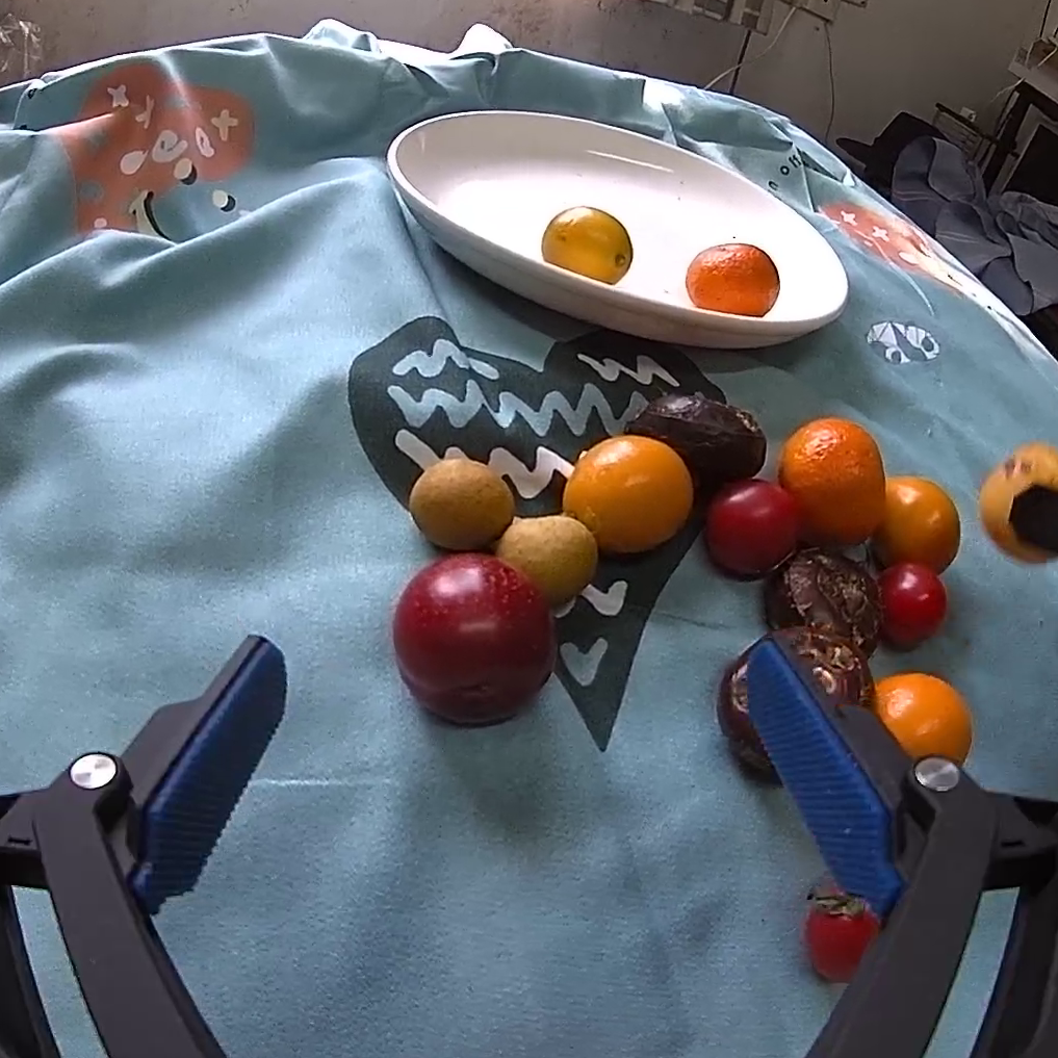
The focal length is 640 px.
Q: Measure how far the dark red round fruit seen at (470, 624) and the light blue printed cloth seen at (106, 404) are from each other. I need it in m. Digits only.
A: 0.15
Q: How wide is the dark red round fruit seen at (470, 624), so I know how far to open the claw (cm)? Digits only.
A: 4
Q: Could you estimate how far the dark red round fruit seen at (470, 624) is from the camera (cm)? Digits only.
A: 13
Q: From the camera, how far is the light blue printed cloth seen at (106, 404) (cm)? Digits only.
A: 18
